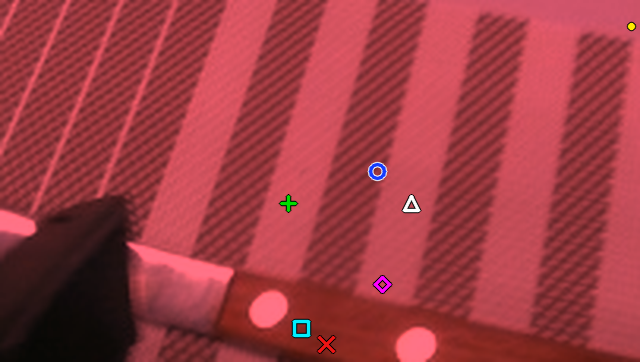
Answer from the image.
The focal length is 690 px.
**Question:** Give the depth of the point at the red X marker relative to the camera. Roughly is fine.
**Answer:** 120 millimeters

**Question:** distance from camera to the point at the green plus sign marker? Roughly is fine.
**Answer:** 141 millimeters

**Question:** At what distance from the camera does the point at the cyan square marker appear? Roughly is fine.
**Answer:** 122 millimeters

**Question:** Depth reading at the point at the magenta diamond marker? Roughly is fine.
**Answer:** 133 millimeters

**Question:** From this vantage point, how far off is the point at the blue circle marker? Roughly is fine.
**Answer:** 142 millimeters

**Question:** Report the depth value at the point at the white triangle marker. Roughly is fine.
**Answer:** 139 millimeters

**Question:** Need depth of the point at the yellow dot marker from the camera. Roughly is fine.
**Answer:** 149 millimeters

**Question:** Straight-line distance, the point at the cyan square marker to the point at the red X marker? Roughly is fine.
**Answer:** 5 millimeters

